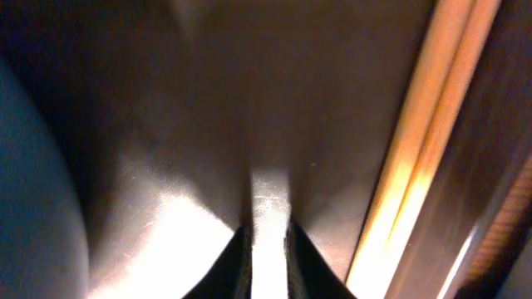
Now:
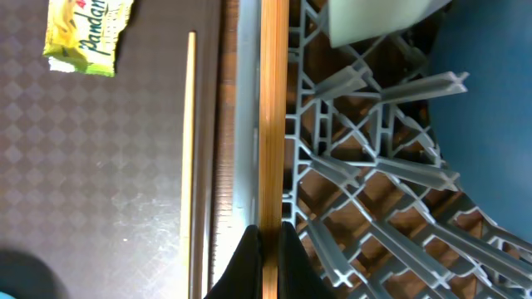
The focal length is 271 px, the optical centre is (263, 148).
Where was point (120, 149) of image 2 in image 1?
[221, 200]
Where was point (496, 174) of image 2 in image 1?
out of view
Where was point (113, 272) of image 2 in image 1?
out of view
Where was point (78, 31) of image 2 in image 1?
out of view
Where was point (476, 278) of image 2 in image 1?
out of view
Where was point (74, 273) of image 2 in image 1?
out of view
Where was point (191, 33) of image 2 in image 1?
out of view
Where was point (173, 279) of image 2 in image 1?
out of view
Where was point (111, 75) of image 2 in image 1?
out of view
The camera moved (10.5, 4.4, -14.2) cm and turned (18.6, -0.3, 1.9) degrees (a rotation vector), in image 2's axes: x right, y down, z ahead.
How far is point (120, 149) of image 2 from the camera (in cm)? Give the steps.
Match in image 1: (221, 200)
Lens distortion: small
With the camera's turn undone = (221, 200) rotated by (-18.6, 0.3, -1.9) degrees = (221, 303)
Parallax in y = 303 - 149 = 154 px
Pixels from centre = 303 - 148 = 155 px
Depth = (focal length * move down - pixels from centre * move ahead) / parallax = (271 * 4.4 - 155 * (-14.2)) / 154 = (1192.4 - (-2201)) / 154 = 3393.4 / 154 = 22.0 cm
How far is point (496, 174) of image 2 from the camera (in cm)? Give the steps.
Match in image 1: out of view, so can't triangulate
Depth by eye ~ 14.1 cm
